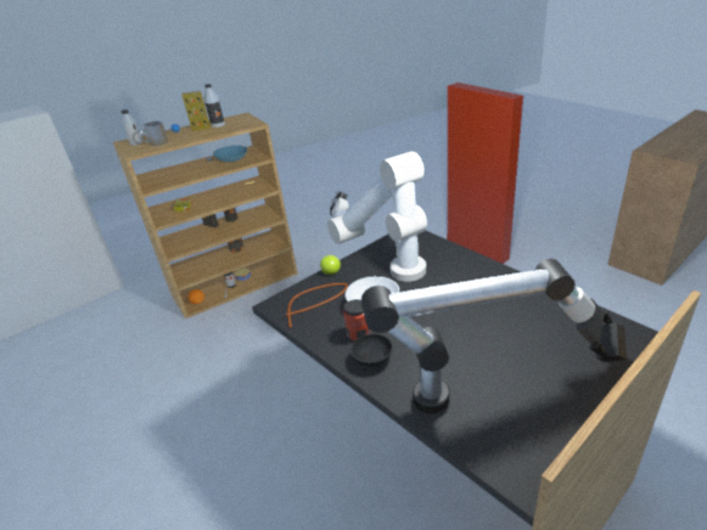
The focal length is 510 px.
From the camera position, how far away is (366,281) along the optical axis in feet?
5.456

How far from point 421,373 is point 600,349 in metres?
0.450

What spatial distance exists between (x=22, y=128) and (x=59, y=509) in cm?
166.4

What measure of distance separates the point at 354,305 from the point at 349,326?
62 mm

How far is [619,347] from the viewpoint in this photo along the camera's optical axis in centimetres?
121.1

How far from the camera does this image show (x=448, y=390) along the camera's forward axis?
1.245 m

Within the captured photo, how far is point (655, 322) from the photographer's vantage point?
235.2 centimetres

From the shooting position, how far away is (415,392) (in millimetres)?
1255

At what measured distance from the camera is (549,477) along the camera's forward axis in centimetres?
87.8

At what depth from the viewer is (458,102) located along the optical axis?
8.668 ft

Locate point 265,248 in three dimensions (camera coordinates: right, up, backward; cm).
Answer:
(-48.2, 9.0, -294.4)

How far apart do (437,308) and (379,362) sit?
0.332m

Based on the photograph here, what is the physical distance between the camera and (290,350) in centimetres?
249.1

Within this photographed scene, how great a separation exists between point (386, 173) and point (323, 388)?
1.111 m

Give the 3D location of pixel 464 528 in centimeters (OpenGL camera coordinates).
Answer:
(37.0, -88.1, -165.3)

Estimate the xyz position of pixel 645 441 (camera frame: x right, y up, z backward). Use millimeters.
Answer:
(947, -577, -1544)

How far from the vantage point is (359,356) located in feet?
4.661

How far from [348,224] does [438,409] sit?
774 mm
